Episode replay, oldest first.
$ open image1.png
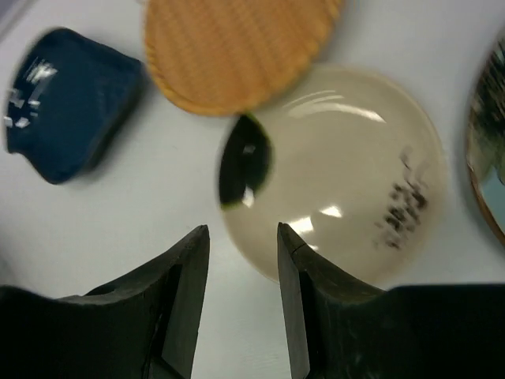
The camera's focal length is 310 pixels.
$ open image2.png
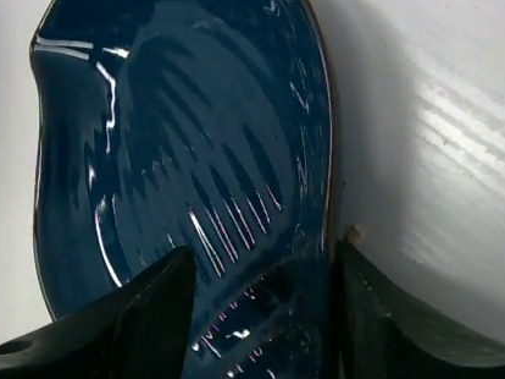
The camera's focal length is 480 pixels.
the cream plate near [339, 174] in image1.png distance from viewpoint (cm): 21.4
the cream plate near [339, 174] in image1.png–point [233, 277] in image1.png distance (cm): 11.7
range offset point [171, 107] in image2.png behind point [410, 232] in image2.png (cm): 3.7
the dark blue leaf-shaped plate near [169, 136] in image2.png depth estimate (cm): 17.1
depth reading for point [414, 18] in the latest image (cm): 13.2
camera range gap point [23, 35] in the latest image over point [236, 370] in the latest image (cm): 13.4
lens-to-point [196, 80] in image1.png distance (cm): 25.1
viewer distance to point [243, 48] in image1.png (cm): 23.7
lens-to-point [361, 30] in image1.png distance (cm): 20.9
